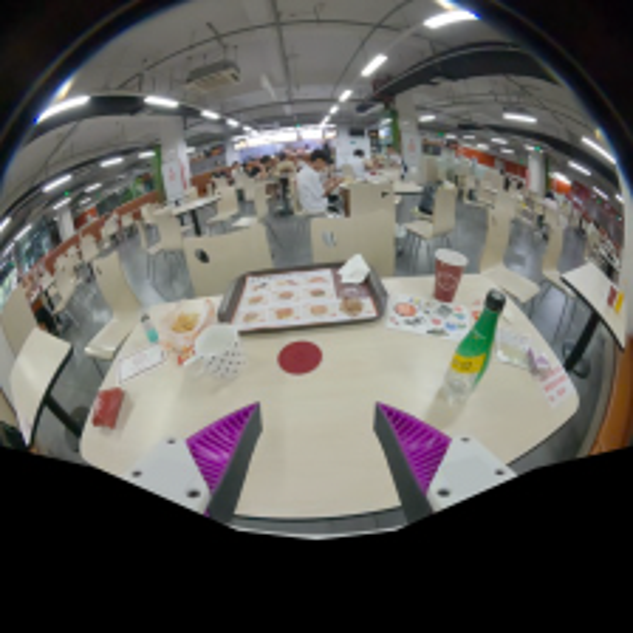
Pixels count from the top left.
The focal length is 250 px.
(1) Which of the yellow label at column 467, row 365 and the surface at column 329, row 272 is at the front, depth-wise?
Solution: yellow label at column 467, row 365
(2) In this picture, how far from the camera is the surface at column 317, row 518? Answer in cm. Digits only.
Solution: 24.8
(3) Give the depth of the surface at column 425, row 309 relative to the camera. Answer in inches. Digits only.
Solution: 23.0
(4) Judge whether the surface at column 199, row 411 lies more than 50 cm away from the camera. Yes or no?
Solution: no
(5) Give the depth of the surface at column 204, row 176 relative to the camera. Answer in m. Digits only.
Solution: 5.040
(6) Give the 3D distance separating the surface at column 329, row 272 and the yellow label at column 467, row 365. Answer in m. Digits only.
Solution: 0.514
